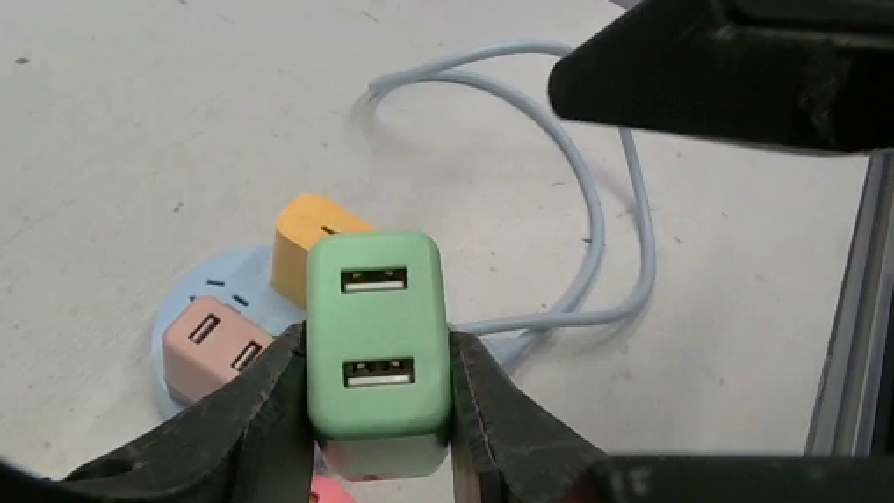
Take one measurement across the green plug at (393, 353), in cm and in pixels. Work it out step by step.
Actual span ≈ 2.5 cm
Opposite edges: (306, 357), (448, 352)
Span in the image = √((448 - 306)² + (357 - 352)²) = 142 px
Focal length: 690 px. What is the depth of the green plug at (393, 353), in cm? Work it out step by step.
Depth = focal length × actual span / span in the image = 690 × 2.5 / 142 = 12.1 cm
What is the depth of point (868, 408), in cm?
37.9
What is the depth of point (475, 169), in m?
0.43
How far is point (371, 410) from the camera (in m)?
0.12
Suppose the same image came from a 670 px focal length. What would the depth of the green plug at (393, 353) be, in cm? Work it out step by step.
Depth = focal length × actual span / span in the image = 670 × 2.5 / 142 = 11.8 cm
